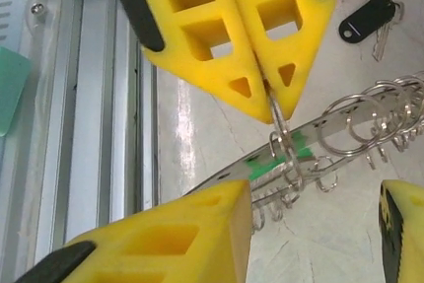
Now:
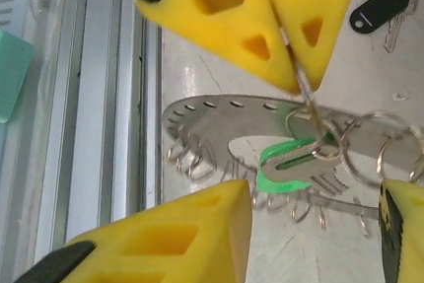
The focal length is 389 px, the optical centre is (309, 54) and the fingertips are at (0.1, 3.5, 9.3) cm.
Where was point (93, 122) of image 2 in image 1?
[90, 133]
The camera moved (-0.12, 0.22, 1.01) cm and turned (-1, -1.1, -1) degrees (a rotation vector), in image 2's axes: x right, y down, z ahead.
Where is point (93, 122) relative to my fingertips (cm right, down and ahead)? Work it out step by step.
In image 1: (90, 133)
Lens distortion: small
Corrected for the turn = (90, 133) rotated by (1, 1.1, 1) degrees = (99, 121)
Parallax in x = 99 - 93 = 6 px, too small to triangulate
Depth by eye ≈ 27.0 cm
Right of the camera = (x - centre x) × depth / focal length = (93 - 309) × 27.0 / 389 = -15.0 cm
Down from the camera = (y - centre y) × depth / focal length = (122 - 54) × 27.0 / 389 = 4.7 cm
Offset = (right, down, depth) - fingertips = (-15.0, 4.7, 27.0) - (0.1, 3.5, 9.3) = (-15.1, 1.2, 17.7) cm
Between the fingers? no
